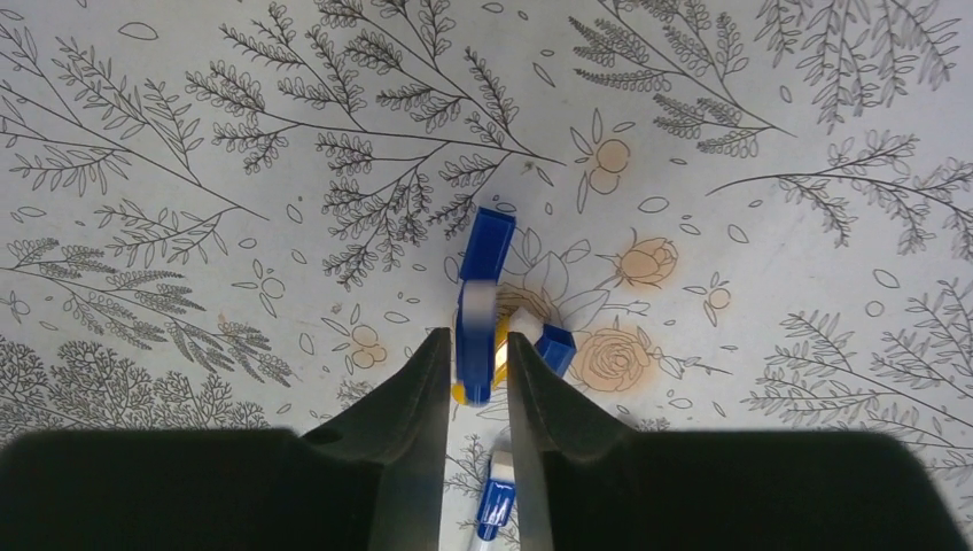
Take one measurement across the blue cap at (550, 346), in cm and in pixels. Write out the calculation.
Physical size ≈ 1.2 cm
Endpoints: (539, 341), (571, 357)
Size in the image = √((571 − 539)² + (357 − 341)²) = 36 px
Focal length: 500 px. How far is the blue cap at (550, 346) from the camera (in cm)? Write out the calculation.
Distance = focal length × physical size ÷ size in the image = 500 × 1.2 ÷ 36 = 16.7 cm
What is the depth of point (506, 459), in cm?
19.1
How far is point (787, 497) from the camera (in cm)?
3.1
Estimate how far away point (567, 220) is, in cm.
16.4
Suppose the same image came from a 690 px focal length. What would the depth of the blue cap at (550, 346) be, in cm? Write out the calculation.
Distance = focal length × physical size ÷ size in the image = 690 × 1.2 ÷ 36 = 23.0 cm
